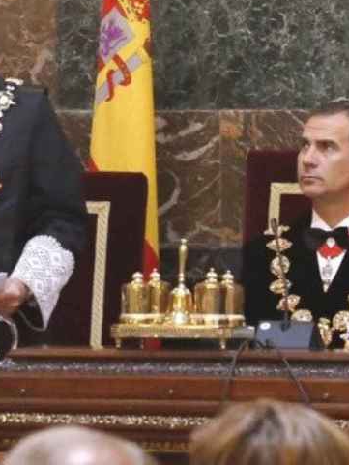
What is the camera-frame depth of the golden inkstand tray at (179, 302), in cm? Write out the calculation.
Edges: (111, 327), (251, 327)
True size across the line of sight: about 34.0 cm
Size in pixels = 251 - 111 = 140 px
Focal length: about 4240 px
Distance from the camera = focal length * true size / size in pixels = 4240 * 34.0 / 140 = 1029.7 cm
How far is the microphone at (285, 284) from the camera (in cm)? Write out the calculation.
Edges: (276, 220), (275, 348)
True size across the line of sight: about 30.8 cm
Size in pixels = sqrt((276 - 275)^2 + (348 - 220)^2) = 128 px
Distance from the camera = focal length * true size / size in pixels = 4240 * 30.8 / 128 = 1020.2 cm
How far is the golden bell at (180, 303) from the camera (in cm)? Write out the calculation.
Edges: (182, 274), (178, 326)
True size across the line of sight: about 12.6 cm
Size in pixels = sqrt((182 - 178)^2 + (326 - 274)^2) = 52 px
Distance from the camera = focal length * true size / size in pixels = 4240 * 12.6 / 52 = 1027.4 cm
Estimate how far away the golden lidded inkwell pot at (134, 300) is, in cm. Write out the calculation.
Edges: (136, 271), (133, 323)
True size across the line of sight: about 12.9 cm
Size in pixels = sqrt((136 - 133)^2 + (323 - 271)^2) = 52 px
Distance from the camera = focal length * true size / size in pixels = 4240 * 12.9 / 52 = 1051.8 cm
